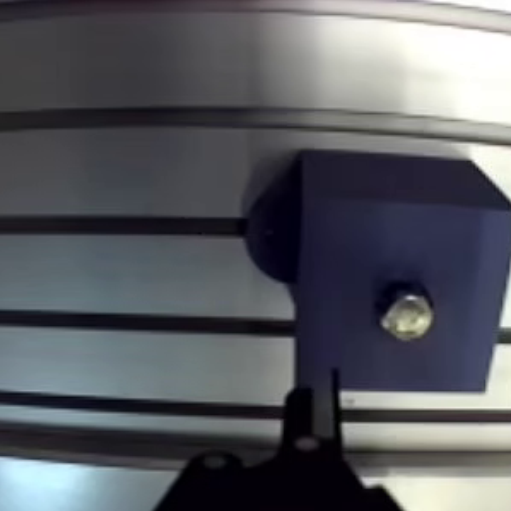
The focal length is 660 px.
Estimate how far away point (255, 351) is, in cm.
31.8
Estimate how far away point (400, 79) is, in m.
0.257
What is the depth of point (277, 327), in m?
0.317
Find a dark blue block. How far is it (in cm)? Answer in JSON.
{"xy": [407, 217], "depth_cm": 21.4}
